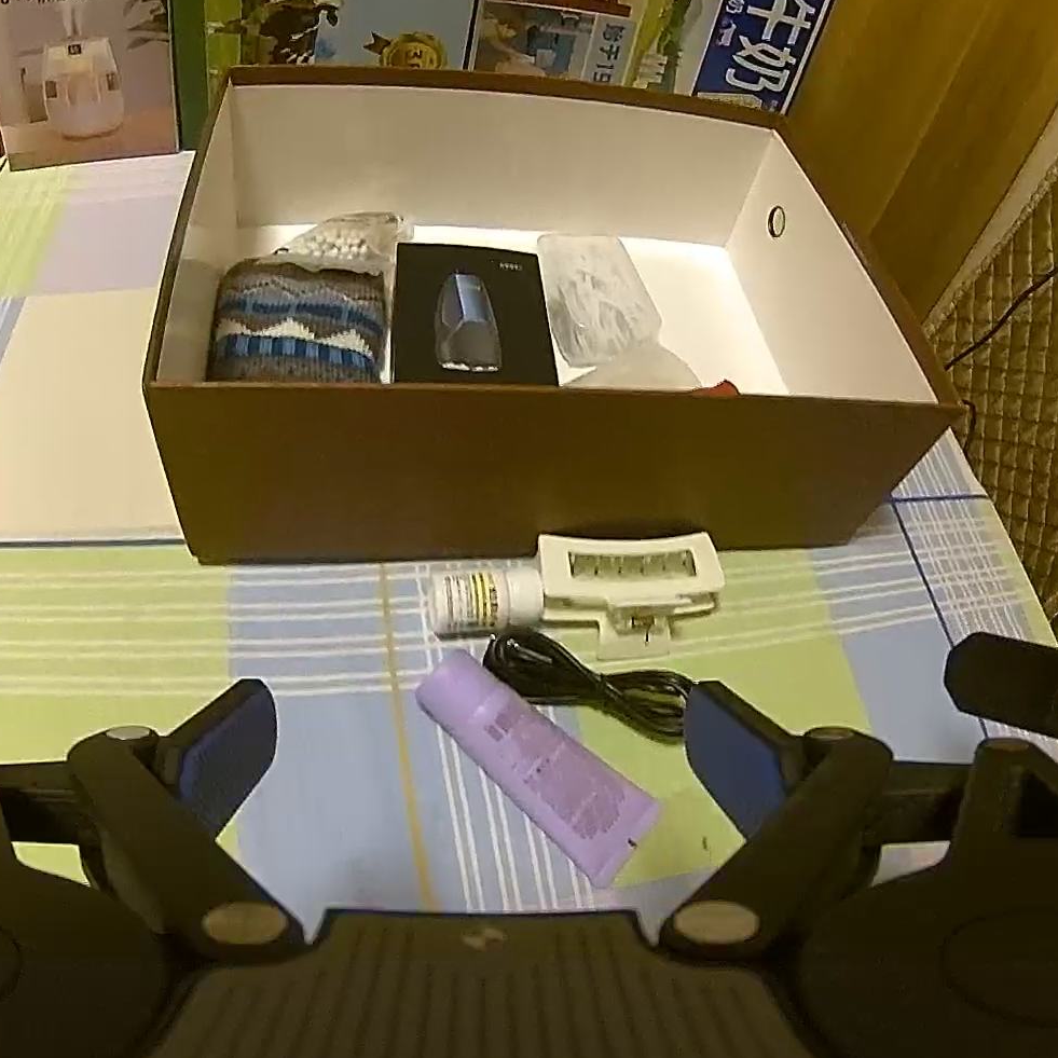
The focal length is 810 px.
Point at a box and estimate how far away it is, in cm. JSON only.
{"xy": [763, 292], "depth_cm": 49.2}
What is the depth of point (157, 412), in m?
0.264
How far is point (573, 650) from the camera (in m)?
0.358
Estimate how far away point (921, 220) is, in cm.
87.3
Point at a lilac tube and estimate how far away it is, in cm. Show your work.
Location: (584, 804)
Edge pixels: (507, 794), (559, 727)
Size in the image = √((559 - 507)² + (794 - 727)²) = 85 px
Real size ≈ 3.4 cm
Distance = focal length × real size / size in the image = 810 × 3.4 / 85 = 32.4 cm
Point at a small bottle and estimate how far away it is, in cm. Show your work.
Location: (493, 599)
Edge pixels: (431, 607), (543, 596)
Size in the image = √((543 - 431)² + (607 - 596)²) = 113 px
Real size ≈ 4.9 cm
Distance = focal length × real size / size in the image = 810 × 4.9 / 113 = 35.1 cm
